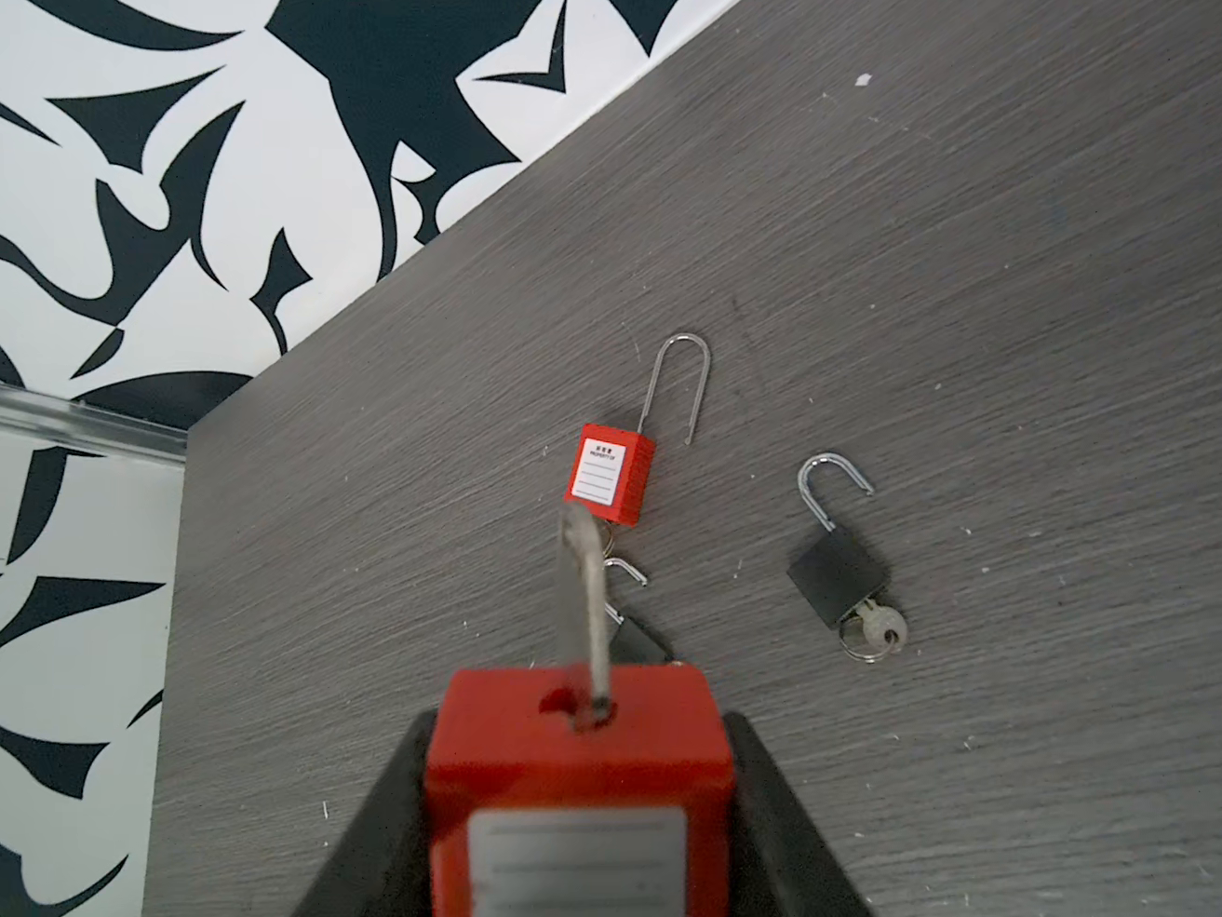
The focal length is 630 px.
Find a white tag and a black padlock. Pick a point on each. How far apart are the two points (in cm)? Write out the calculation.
White tag: pixel (573, 870), depth ≈ 7.6 cm
Black padlock: pixel (839, 579), depth ≈ 26.3 cm
Difference across the image ≈ 11.2 cm
Depth difference = 26.3 - 7.6 = 18.7 cm
Straight-line distance = √(difference across the image² + depth difference²) = √(11.2² + 18.7²) = 21.8 cm
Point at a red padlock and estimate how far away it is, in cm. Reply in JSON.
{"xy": [616, 451], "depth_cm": 33.7}
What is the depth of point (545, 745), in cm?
7.8
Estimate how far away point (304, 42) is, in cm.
40.8
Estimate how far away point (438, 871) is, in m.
0.08
